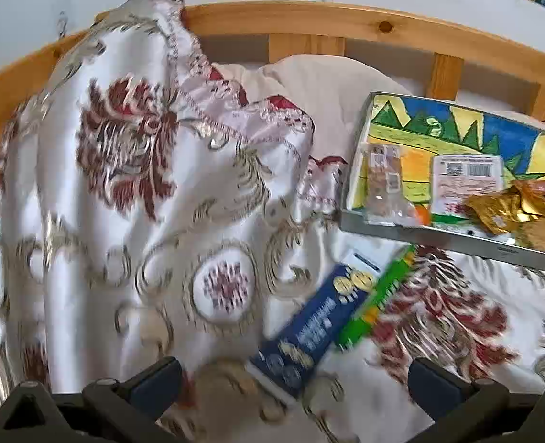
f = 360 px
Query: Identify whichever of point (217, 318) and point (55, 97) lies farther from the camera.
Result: The more distant is point (55, 97).
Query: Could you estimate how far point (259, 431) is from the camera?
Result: Point (259, 431) sits about 7.7 inches away.
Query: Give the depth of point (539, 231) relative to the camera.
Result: Point (539, 231) sits about 12.3 inches away.
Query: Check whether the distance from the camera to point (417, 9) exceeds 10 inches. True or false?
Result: true
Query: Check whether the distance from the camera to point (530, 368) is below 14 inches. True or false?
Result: true
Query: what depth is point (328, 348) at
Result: Around 10.1 inches.
